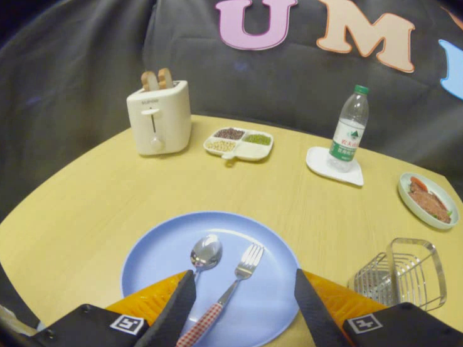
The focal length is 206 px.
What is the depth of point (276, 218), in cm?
31.9
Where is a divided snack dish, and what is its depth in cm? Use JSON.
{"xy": [239, 142], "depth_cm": 48.5}
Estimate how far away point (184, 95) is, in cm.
39.8
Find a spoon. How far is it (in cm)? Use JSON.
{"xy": [206, 251], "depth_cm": 24.8}
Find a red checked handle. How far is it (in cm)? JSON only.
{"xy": [197, 329], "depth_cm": 15.6}
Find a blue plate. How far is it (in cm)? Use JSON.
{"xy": [159, 261], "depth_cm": 22.9}
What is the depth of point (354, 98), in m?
0.35
